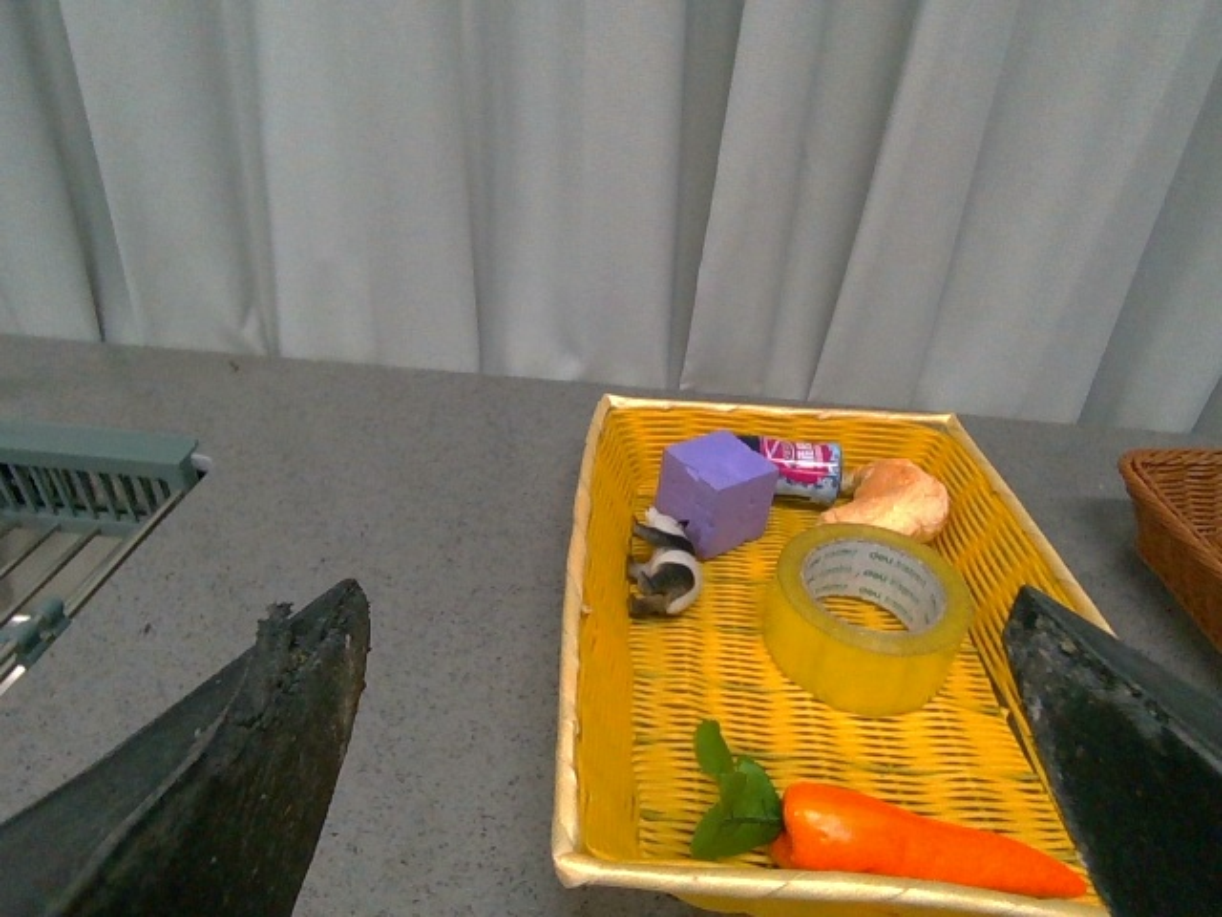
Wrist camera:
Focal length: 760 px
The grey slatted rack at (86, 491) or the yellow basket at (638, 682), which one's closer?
the yellow basket

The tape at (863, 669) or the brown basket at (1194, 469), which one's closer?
the tape

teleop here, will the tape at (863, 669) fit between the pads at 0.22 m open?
yep

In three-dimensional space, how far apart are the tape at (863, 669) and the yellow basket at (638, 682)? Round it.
about 12 cm

